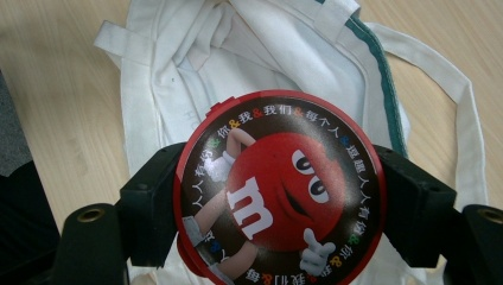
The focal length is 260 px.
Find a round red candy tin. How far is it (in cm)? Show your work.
Pixel: (280, 191)
Edges: (174, 187), (383, 187)
Span in the image = 383 - 174 = 209 px
Actual span: about 6.1 cm
Depth = focal length * actual span / span in the image = 260 * 6.1 / 209 = 7.6 cm
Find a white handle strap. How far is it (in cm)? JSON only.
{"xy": [400, 44], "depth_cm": 28.8}
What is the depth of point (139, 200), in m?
0.062
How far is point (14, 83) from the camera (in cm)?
25.5
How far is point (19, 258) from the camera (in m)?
0.272
